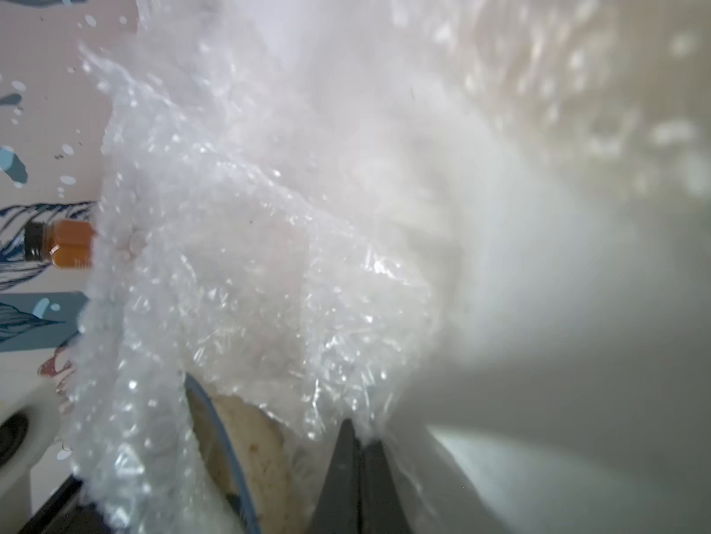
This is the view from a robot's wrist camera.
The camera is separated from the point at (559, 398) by 0.065 meters.
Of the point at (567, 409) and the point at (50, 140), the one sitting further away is the point at (50, 140).
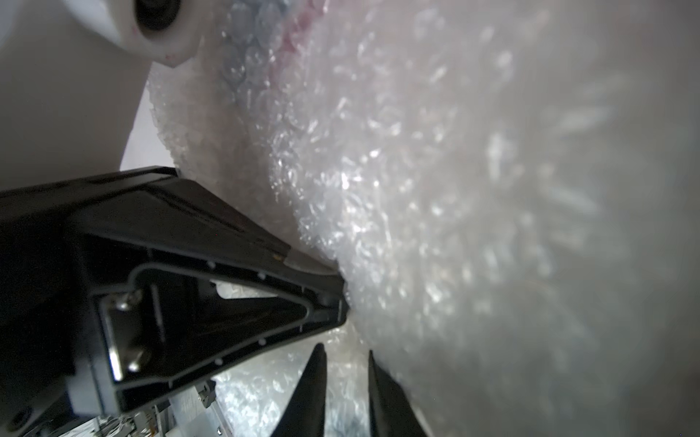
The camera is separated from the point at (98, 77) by 0.072 meters.
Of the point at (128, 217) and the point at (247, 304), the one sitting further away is the point at (247, 304).
